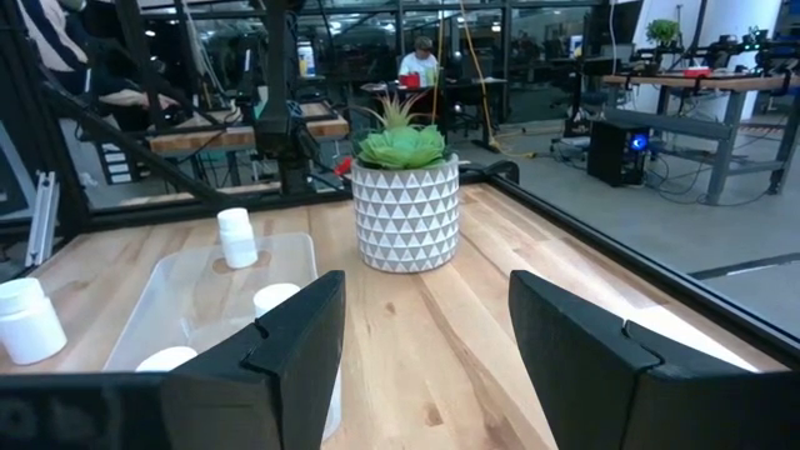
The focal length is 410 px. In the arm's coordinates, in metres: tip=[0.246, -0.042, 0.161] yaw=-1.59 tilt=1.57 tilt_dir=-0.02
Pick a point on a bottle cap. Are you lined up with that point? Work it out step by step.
Bottle cap: at (20, 291)
Where the gripper would land, going straight down: below the picture
Error right in the picture ≈ -0.354 m
Error up in the picture ≈ 0.216 m
Picture right, in the arm's axes = (cos(yaw), sin(yaw)) = (cos(-1.59), sin(-1.59)) = (-0.019, -1.000)
Picture up, in the arm's axes = (-sin(yaw), cos(yaw)) = (1.000, -0.019)
Move = error right × picture right + error up × picture up = -0.354 × (-0.019, -1.000) + 0.216 × (1.000, -0.019) = (0.223, 0.350) m
Goal = tip + move = (0.246, -0.042) + (0.223, 0.350) = (0.469, 0.308) m
Length of the move = √(0.223² + 0.350²) = 0.415 m
Lined up (within 0.02 m)? 0.415 ≥ 0.02, so no
